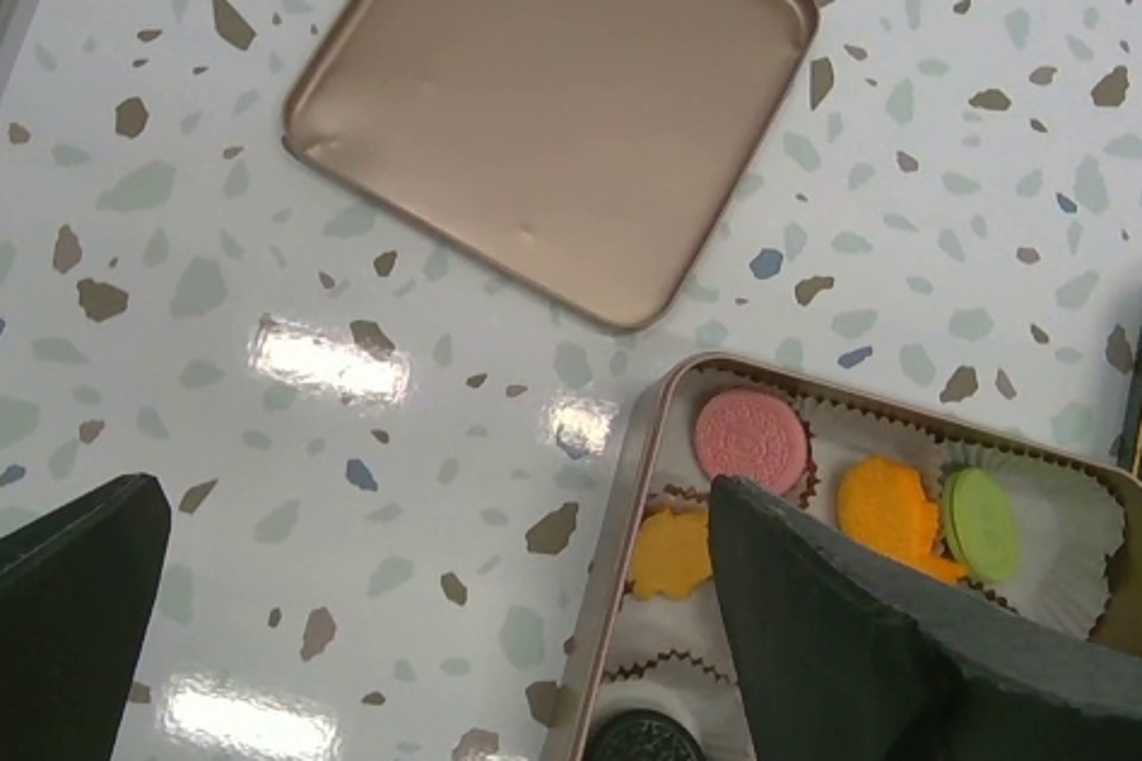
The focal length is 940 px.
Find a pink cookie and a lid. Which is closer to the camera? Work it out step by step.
Pink cookie: at (752, 441), depth ≈ 35.9 cm
Lid: at (555, 71), depth ≈ 41.5 cm
Comparison: 35.9 < 41.5
Closer to the camera: pink cookie
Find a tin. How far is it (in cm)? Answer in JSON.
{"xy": [625, 550], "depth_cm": 32.9}
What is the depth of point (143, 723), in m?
0.35
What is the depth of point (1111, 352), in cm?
40.0
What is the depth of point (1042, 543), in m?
0.37
